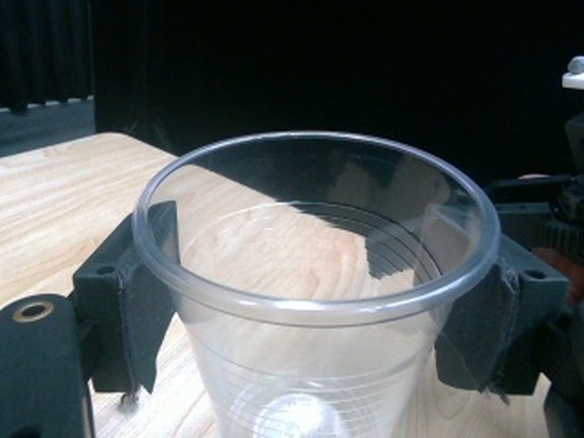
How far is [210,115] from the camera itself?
1177 millimetres

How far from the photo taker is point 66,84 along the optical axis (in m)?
2.126

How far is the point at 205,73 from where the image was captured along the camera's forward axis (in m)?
1.136

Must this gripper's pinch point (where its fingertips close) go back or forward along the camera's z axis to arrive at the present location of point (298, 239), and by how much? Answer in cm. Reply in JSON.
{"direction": "forward", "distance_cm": 2.3}

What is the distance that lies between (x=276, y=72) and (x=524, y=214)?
0.900m

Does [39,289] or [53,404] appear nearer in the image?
[53,404]

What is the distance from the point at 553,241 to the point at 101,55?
5.009 ft

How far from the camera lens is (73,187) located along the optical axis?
1.266 ft

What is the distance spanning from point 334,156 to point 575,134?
0.385ft

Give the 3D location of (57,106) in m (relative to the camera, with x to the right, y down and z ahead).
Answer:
(-1.353, -0.649, 2.181)

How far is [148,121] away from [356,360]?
140.5 centimetres

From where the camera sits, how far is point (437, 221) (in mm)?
98

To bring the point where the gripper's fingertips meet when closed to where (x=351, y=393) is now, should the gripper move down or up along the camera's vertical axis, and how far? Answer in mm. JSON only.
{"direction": "down", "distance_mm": 25}

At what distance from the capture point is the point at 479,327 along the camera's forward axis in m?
0.084

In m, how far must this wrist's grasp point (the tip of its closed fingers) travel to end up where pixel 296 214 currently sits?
0.023

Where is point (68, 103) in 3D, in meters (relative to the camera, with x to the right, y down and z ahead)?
(-1.312, -0.681, 2.224)

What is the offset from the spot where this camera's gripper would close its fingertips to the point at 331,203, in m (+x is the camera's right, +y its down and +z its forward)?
(0.012, -0.013, 0.018)

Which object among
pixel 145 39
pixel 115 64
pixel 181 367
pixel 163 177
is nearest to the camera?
pixel 163 177

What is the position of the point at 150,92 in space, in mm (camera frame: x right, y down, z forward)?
(-471, -422, 1284)

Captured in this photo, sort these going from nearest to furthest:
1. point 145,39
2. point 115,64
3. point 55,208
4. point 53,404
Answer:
1. point 53,404
2. point 55,208
3. point 145,39
4. point 115,64

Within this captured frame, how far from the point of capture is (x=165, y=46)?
3.892 ft

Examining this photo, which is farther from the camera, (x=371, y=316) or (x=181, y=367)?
(x=181, y=367)

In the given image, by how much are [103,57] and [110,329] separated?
1.542 m

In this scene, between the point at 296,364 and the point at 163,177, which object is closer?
the point at 296,364

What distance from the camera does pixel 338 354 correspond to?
6.7 centimetres

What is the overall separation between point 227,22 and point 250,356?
3.677ft

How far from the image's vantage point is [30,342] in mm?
58
